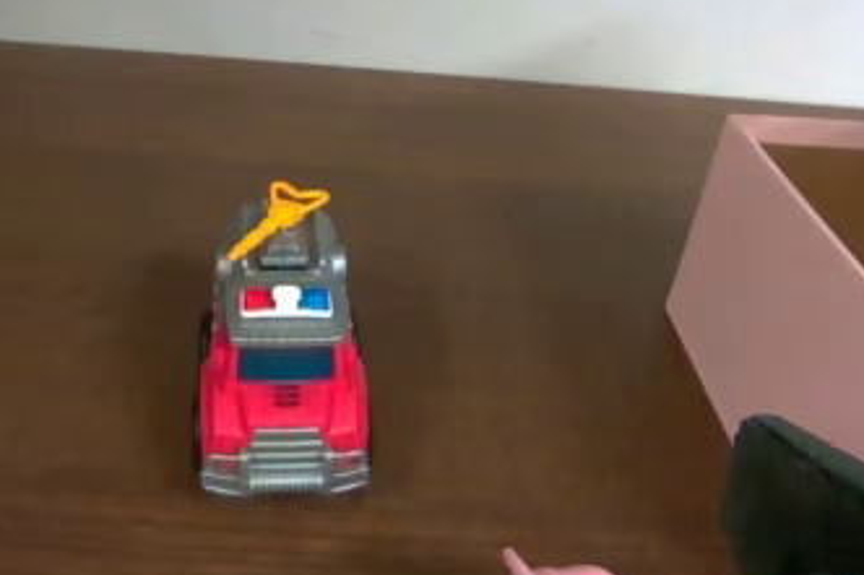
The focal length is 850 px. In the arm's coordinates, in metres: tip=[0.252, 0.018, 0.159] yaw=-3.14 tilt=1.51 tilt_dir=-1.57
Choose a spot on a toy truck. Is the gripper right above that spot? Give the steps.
Toy truck: at (282, 422)
Where the gripper would land: below the picture
Gap right in the picture: about -0.009 m
Gap up in the picture: about 0.135 m
Picture right, in the arm's axes = (cos(yaw), sin(yaw)) = (cos(-3.14), sin(-3.14)) = (-1.000, -0.002)
Picture up, in the arm's axes = (-sin(yaw), cos(yaw)) = (0.002, -1.000)
Move = gap right * picture right + gap up * picture up = -0.009 * (-1.000, -0.002) + 0.135 * (0.002, -1.000) = (0.009, -0.135) m
New position = tip + move = (0.252, 0.018) + (0.009, -0.135) = (0.261, -0.117) m
Distance to move = sqrt(0.009^2 + (-0.135)^2) = 0.135 m
Lined up (within 0.02 m)? 0.135 >= 0.02, so no
